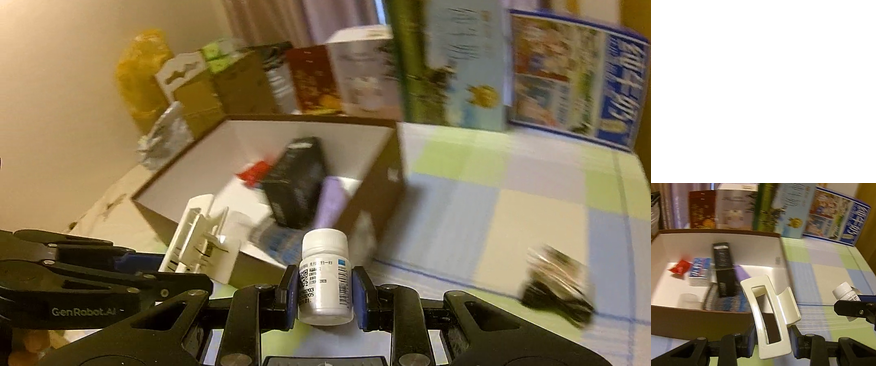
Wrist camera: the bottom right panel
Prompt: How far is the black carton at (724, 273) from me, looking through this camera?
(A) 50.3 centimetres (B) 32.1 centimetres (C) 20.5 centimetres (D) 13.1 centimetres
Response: (B)

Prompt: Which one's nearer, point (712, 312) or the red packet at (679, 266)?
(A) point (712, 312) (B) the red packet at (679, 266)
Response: (A)

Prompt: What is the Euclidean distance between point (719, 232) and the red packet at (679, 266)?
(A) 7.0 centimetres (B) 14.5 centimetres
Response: (B)

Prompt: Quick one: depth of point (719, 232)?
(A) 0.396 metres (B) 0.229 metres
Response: (A)

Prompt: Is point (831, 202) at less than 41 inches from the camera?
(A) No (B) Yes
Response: (B)

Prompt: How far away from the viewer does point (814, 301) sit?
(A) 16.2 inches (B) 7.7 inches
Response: (A)

